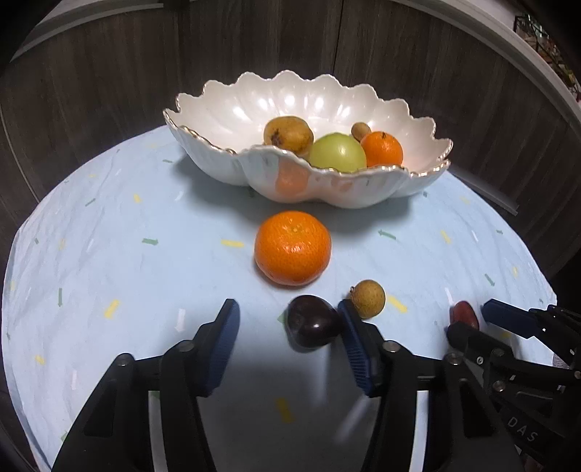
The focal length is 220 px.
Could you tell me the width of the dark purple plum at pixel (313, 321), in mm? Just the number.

28

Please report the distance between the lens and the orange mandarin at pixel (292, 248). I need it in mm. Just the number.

116

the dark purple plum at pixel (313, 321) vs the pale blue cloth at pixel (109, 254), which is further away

pale blue cloth

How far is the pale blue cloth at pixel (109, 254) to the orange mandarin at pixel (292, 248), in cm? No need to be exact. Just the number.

14

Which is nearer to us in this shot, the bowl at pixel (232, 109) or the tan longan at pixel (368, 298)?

tan longan

